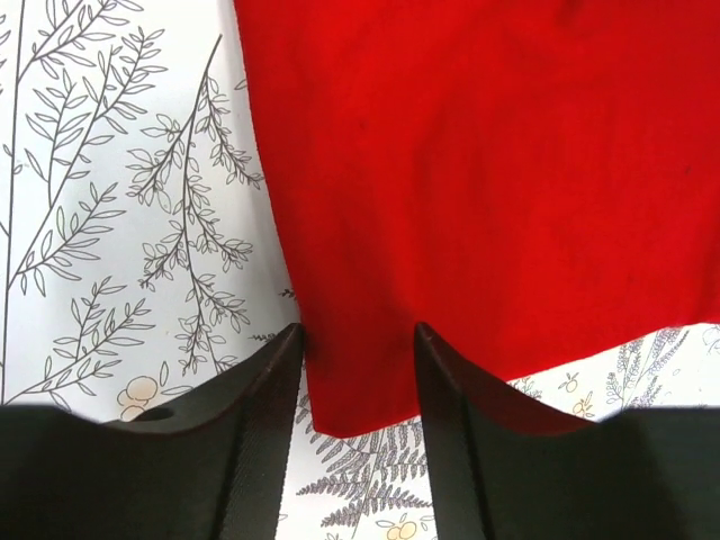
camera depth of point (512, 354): 6.5 in.
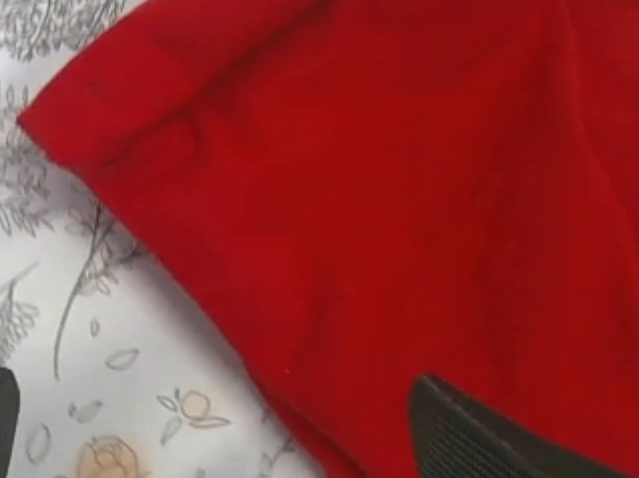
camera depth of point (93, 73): 7.1 in.
